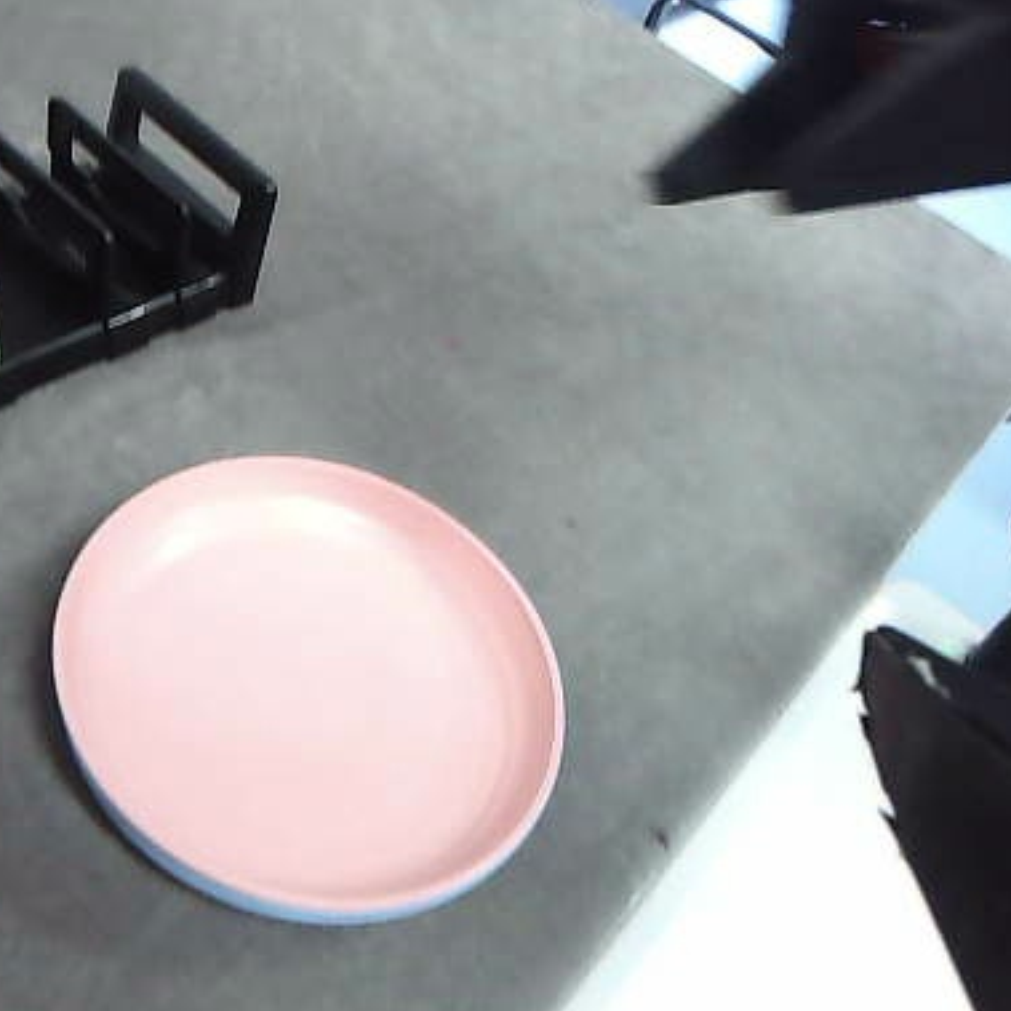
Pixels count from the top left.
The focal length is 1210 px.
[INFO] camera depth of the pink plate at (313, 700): 19.2 in
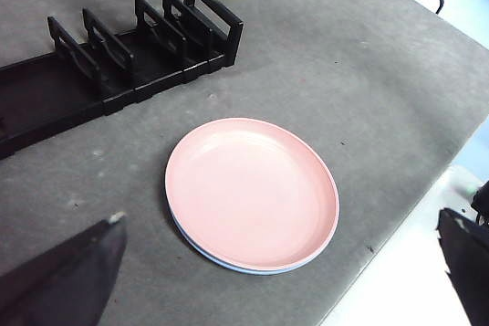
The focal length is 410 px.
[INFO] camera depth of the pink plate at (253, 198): 19.2 in
